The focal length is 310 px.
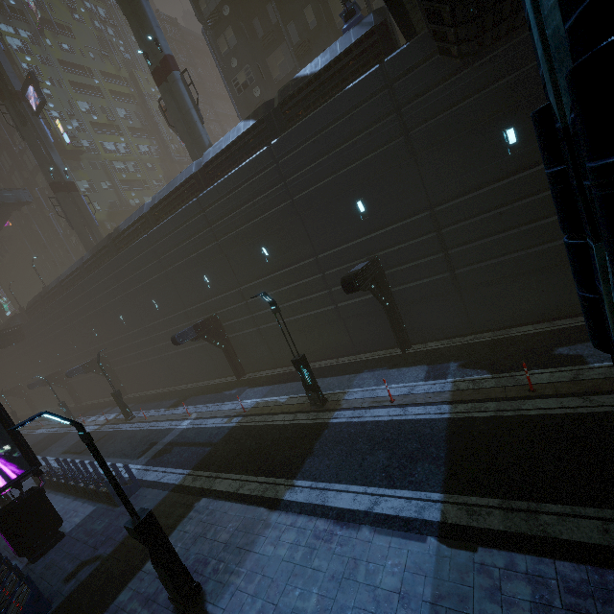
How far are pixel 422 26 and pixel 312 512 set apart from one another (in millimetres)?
16392

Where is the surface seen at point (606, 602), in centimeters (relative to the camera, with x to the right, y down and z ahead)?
(448, 441, 459)

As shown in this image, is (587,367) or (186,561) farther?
(587,367)

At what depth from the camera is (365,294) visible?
15.7 m

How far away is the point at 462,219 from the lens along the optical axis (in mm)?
12531

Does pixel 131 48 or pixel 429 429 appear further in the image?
pixel 131 48

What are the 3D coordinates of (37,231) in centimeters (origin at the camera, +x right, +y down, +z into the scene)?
(-4416, -1236, 5038)

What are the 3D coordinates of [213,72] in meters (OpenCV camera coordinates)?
(-22.81, -57.21, 74.88)

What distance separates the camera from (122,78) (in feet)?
173

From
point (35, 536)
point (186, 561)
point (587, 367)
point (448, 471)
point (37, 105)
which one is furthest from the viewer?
point (37, 105)

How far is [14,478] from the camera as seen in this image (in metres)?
11.5

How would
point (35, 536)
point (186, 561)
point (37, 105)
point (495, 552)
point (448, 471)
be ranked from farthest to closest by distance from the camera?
point (37, 105)
point (35, 536)
point (186, 561)
point (448, 471)
point (495, 552)

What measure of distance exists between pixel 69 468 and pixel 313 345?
15191 mm

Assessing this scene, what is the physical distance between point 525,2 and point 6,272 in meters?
86.8

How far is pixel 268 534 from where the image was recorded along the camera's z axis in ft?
27.0

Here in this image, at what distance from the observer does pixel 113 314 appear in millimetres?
28156

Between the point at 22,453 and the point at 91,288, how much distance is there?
19.7 meters

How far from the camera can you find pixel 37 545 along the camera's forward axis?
37.4 ft

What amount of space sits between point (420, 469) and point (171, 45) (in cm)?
8324

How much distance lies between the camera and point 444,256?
13.3 metres

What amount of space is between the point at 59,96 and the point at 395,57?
5407cm

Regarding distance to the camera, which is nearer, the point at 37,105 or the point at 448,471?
the point at 448,471

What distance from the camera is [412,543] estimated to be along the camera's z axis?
21.4 ft
